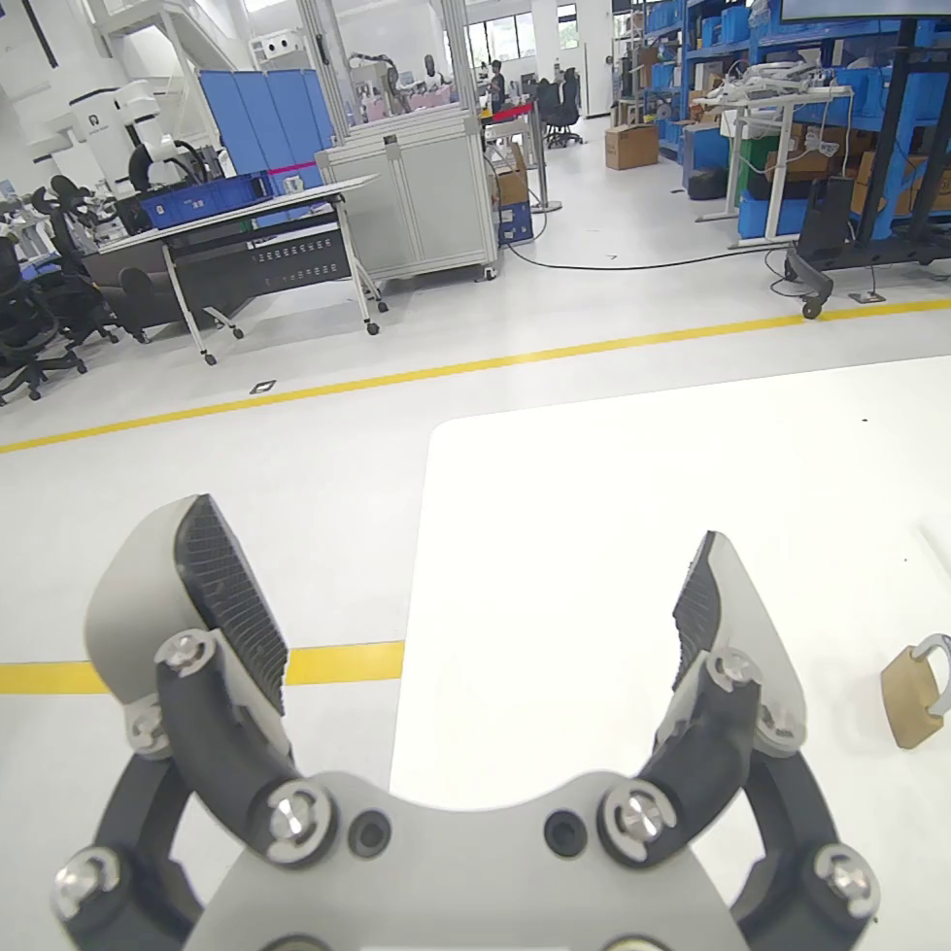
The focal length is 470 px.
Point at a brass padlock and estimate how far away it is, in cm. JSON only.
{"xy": [917, 706], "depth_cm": 22.6}
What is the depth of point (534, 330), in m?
2.377
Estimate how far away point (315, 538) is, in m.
1.567
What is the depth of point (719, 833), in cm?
22.6
